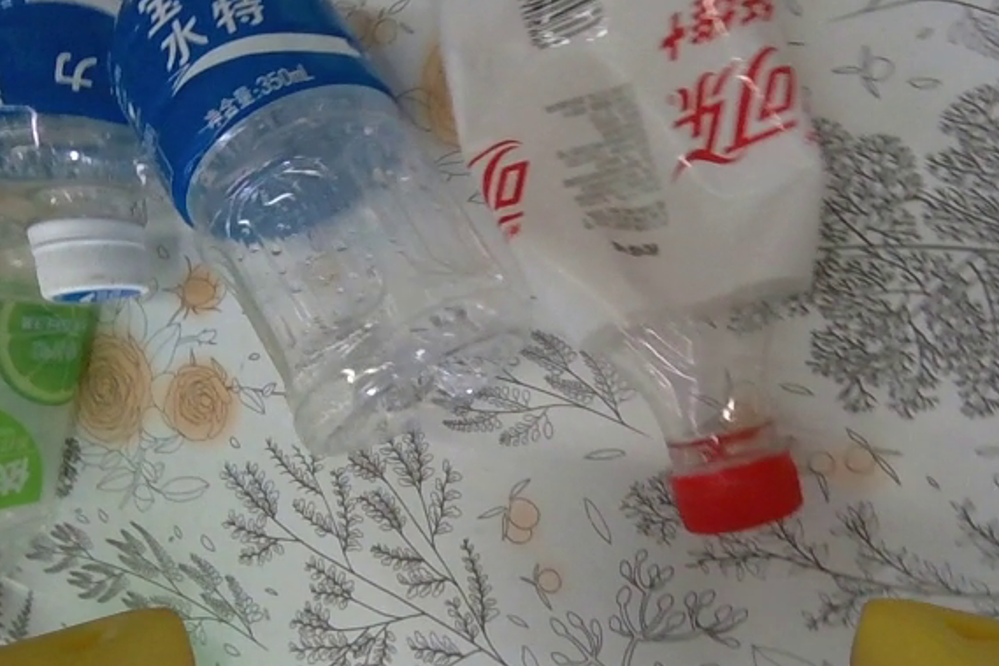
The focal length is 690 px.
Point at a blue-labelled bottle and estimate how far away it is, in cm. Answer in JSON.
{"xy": [297, 187], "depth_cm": 16.5}
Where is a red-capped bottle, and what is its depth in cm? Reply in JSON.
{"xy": [650, 187], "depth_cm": 16.6}
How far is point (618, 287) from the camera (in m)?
0.160
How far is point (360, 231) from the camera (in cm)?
17.1
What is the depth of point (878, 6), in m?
0.168
